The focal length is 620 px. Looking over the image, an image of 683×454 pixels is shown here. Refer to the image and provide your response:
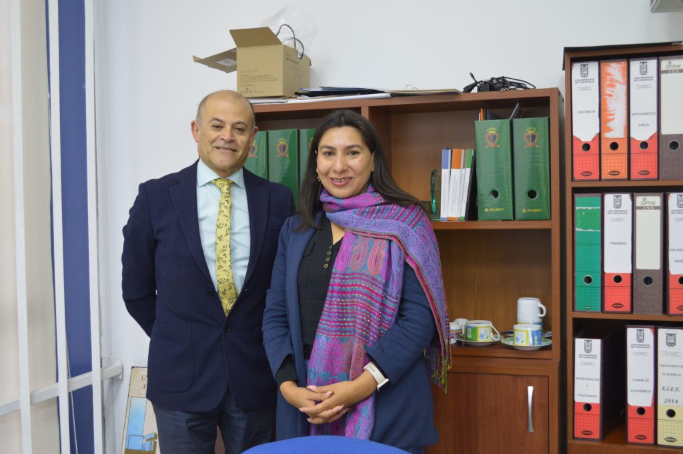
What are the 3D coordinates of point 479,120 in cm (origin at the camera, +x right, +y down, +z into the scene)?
(47, -36, 208)

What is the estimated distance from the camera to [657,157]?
1.89 m

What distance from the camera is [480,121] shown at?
207 cm

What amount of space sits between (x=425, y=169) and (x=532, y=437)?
1.05 meters

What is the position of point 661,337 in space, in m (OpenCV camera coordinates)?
(0.99, 0.34, 1.91)

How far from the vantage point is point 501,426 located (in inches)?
79.9

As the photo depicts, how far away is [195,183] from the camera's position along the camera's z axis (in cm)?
179

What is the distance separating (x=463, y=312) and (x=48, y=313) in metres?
1.62

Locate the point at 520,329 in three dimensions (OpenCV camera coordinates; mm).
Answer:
(602, 345, 2070)

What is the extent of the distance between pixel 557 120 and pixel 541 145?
0.30ft

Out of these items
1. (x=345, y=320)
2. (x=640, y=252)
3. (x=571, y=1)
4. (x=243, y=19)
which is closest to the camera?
(x=345, y=320)

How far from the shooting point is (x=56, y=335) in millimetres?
2428

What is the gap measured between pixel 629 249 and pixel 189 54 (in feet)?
6.48

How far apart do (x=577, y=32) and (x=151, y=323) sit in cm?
181

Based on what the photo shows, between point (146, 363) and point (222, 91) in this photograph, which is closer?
point (222, 91)

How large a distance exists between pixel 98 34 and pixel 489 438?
2336mm

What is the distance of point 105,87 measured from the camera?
285 centimetres

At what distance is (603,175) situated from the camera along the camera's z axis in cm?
194

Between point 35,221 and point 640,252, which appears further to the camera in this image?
point 35,221

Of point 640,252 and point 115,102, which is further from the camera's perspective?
point 115,102

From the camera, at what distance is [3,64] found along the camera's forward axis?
2.21m

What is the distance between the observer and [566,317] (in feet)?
7.01

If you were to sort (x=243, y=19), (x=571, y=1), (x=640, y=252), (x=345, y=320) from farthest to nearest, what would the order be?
(x=243, y=19) > (x=571, y=1) > (x=640, y=252) > (x=345, y=320)
